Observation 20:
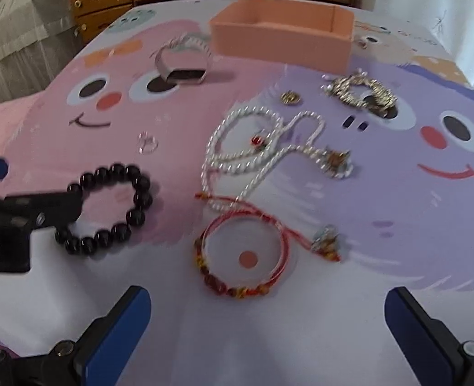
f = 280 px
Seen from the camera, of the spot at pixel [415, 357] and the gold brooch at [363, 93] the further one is the gold brooch at [363, 93].
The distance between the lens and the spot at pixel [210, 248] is nineteen centimetres.
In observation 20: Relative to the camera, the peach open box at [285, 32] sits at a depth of twenty-seven centimetres.
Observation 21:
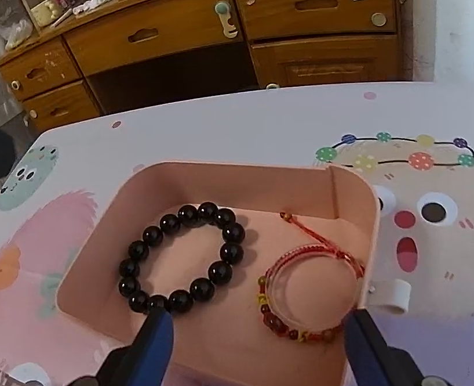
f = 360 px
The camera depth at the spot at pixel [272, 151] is thirty centimetres.
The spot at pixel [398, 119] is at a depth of twenty-nine centimetres.
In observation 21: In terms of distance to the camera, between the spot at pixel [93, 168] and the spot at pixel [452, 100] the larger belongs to the spot at pixel [93, 168].
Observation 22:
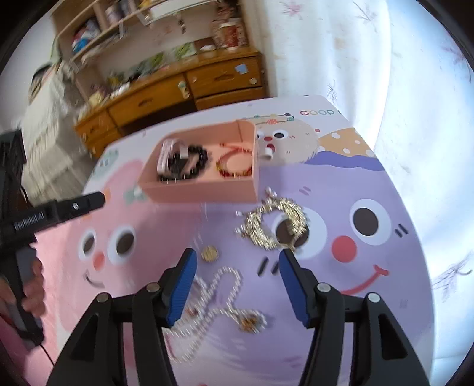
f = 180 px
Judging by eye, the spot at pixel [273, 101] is thirty-nine centimetres from the camera.
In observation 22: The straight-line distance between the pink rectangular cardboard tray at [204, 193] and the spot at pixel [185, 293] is sixteen centimetres.
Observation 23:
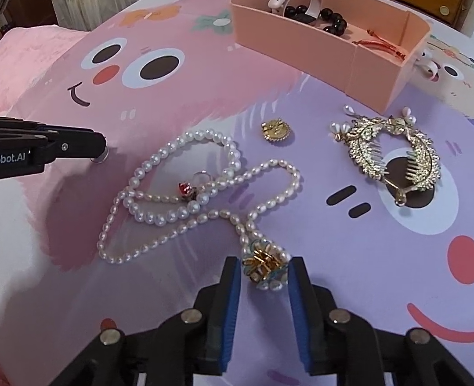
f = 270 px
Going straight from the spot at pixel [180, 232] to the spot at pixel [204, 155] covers six centimetres.
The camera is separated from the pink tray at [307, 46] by nineteen centimetres.
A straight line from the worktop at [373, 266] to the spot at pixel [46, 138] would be nineteen centimetres long.
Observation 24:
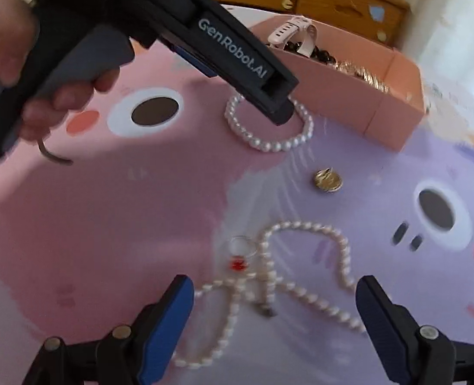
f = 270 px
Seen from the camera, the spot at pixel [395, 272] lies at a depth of fourteen centimetres.
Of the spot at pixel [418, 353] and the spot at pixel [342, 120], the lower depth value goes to the spot at pixel [418, 353].
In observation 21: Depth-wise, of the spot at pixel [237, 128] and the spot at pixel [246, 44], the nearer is the spot at pixel [237, 128].
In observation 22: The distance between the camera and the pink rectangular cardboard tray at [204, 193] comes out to twenty-three centimetres.
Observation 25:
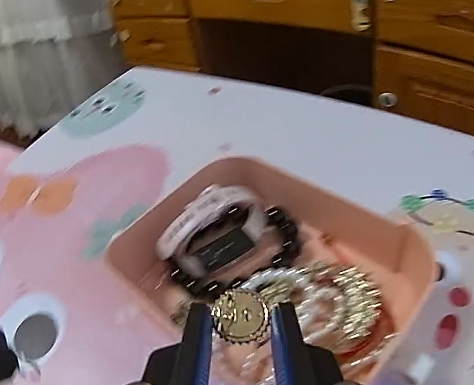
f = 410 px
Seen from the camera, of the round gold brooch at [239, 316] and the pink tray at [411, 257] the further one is the pink tray.
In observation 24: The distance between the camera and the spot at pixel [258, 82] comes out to eleven centimetres.
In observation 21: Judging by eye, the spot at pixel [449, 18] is thirty-two centimetres from the camera.
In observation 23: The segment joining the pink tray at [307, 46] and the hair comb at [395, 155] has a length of eleven centimetres.
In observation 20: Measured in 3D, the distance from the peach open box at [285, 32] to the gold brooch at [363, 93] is eleven centimetres.
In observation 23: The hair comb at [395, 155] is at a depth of sixteen centimetres.
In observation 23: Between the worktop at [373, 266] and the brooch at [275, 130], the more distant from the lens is the brooch.
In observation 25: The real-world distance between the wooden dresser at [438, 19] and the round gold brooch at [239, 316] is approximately seventy-three centimetres.
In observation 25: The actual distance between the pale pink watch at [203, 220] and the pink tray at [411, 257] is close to thirteen centimetres.
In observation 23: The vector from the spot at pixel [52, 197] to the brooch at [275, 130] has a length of eighteen centimetres.
